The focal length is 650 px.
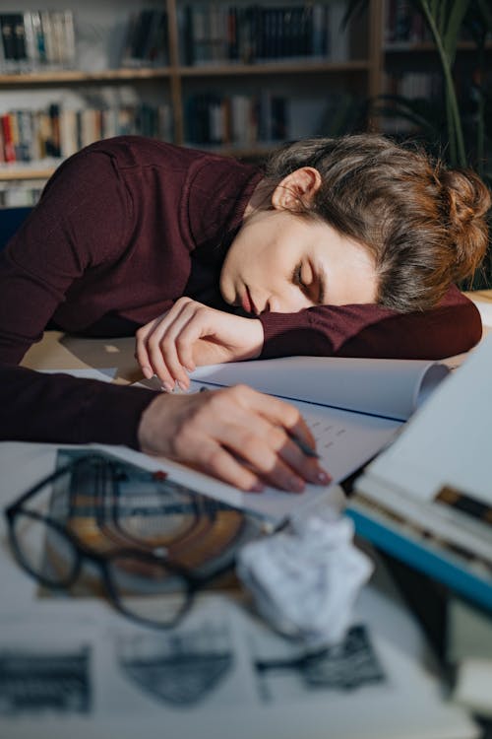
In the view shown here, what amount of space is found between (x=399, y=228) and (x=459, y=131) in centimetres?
112

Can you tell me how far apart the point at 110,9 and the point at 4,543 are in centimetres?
328

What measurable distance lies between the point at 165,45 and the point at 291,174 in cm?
238

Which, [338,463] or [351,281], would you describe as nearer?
[338,463]

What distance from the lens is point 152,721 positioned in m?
0.32

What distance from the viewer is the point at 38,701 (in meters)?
0.33

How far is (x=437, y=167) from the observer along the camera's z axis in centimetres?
100

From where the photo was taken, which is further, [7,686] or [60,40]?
[60,40]

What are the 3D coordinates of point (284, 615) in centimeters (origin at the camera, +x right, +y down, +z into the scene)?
(2, 14, 37)

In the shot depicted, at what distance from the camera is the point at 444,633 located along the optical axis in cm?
38

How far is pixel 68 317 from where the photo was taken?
1.05m

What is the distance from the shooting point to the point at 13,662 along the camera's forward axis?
35cm

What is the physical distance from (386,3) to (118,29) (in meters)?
1.28

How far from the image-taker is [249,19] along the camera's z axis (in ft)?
9.84

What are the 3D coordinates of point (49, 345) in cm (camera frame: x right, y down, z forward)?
(-30, -4, 98)

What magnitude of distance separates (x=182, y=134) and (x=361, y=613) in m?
3.09

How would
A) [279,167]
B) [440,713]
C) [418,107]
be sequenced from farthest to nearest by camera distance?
[418,107]
[279,167]
[440,713]

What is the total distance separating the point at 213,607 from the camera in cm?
39

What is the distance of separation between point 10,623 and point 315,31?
3264mm

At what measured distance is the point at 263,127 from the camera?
3.31m

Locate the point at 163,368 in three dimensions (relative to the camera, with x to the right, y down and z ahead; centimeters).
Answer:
(-10, 0, 75)

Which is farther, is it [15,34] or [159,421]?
[15,34]

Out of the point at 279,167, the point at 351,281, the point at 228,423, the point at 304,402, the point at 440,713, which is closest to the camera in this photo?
the point at 440,713
